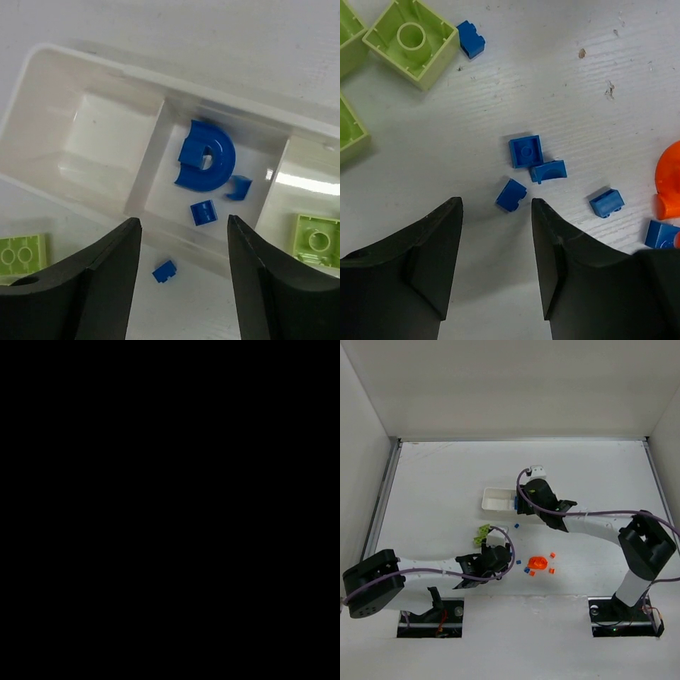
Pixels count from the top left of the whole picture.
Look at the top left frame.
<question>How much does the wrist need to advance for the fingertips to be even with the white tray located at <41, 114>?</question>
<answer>4.2in or so.</answer>
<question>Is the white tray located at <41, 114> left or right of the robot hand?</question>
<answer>I'm going with left.</answer>
